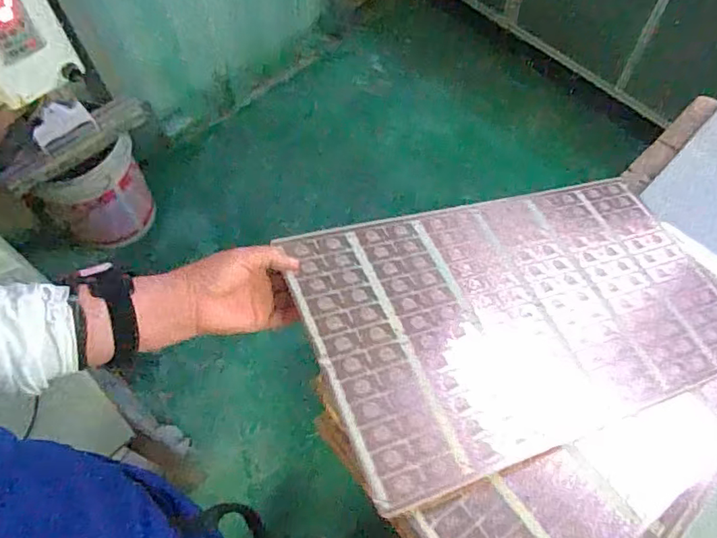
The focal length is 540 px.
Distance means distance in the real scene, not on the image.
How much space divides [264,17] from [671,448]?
1.824 meters

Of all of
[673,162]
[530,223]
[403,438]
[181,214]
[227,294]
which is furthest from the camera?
[181,214]

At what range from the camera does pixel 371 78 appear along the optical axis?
2121mm

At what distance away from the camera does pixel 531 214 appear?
27.33 inches

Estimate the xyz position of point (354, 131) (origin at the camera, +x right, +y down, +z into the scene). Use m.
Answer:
(-0.008, -0.491, 2.021)

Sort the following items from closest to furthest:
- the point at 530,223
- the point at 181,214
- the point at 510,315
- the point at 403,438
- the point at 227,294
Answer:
the point at 403,438, the point at 227,294, the point at 510,315, the point at 530,223, the point at 181,214

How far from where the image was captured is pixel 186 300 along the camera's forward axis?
0.509 m

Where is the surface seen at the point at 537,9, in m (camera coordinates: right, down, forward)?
(0.597, -0.849, 1.845)

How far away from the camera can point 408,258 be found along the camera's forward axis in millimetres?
608

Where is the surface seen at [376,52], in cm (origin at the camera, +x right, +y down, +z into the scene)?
(7.6, -81.3, 213.7)

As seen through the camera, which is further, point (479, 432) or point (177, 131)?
point (177, 131)

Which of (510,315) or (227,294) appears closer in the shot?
(227,294)

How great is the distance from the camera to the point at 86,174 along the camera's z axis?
1503 millimetres

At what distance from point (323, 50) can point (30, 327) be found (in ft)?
6.250

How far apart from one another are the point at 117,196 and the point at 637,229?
1345 mm

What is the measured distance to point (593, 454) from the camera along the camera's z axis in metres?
0.517

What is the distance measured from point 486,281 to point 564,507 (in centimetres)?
25.0

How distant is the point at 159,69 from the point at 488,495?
1.748 metres

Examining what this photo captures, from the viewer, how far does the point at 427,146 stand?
6.223 ft

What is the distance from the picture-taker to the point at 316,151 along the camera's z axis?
6.663ft

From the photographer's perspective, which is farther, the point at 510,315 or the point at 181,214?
the point at 181,214

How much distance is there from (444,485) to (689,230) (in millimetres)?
552

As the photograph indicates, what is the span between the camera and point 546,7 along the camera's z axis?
1.838 metres
